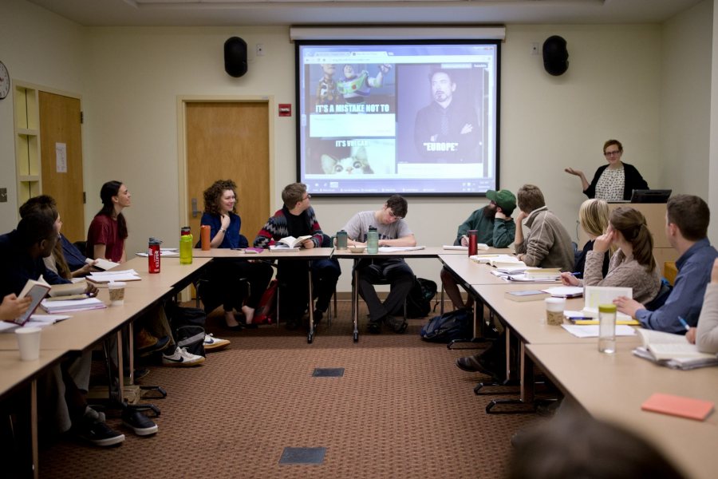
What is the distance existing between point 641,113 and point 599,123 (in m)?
0.42

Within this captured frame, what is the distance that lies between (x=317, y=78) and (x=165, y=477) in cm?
492

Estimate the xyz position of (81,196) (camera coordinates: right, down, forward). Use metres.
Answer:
(-2.73, -0.42, 7.21)

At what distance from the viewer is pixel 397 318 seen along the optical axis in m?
6.32

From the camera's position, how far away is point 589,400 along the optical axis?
2025 mm

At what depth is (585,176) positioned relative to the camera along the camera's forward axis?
7.34 metres

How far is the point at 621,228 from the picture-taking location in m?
3.30

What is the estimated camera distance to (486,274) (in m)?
4.58

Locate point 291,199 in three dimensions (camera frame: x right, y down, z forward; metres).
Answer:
(-0.55, -0.32, 5.95)

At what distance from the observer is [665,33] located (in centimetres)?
709

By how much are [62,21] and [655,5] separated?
5369mm

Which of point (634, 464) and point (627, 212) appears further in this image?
point (627, 212)

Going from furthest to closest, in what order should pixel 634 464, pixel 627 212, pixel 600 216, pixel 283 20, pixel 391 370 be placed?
pixel 283 20 → pixel 391 370 → pixel 600 216 → pixel 627 212 → pixel 634 464

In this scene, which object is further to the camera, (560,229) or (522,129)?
(522,129)

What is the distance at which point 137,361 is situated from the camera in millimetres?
4766

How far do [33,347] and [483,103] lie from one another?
5617mm

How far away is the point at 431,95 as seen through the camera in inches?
287

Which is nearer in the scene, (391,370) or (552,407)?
(552,407)

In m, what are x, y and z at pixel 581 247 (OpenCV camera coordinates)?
(2.23, 0.08, 7.34)

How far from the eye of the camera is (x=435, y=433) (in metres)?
3.57

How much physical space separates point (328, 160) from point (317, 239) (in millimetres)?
1501

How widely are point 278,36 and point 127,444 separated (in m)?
4.80

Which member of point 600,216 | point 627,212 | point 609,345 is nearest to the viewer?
point 609,345
